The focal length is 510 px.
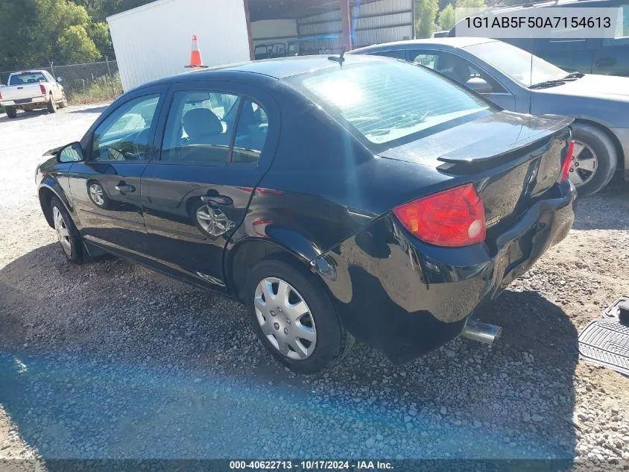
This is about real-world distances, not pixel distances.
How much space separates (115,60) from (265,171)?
2995cm

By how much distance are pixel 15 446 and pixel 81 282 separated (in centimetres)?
203

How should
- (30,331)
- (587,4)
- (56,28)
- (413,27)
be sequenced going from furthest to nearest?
(56,28) > (413,27) > (587,4) > (30,331)

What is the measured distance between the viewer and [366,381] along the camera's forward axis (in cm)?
284

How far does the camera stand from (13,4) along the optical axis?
2990 centimetres

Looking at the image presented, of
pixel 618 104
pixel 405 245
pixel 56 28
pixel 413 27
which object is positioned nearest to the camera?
pixel 405 245

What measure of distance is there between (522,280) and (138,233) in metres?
2.80

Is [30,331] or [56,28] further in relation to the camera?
[56,28]

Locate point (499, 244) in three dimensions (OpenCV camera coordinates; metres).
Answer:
(0.89, 0.04, 2.43)

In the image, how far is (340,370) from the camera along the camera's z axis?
2943 mm

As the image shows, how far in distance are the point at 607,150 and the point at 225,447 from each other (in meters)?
4.58

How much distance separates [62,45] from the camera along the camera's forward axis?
3084 cm

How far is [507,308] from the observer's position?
10.9 feet

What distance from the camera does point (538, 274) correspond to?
3714mm

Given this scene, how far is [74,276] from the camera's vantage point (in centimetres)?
465

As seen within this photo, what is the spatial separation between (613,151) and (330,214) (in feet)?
12.9

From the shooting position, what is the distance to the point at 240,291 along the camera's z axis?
3182mm

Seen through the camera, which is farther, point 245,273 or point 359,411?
point 245,273

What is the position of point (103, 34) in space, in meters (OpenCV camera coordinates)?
(-14.31, -13.68, 34.48)

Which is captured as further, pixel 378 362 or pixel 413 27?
pixel 413 27

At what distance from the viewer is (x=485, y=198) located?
7.74 ft

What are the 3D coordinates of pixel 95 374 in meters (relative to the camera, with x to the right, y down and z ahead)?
(-1.37, 0.86, 3.17)

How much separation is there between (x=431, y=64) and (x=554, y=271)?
3.15 m
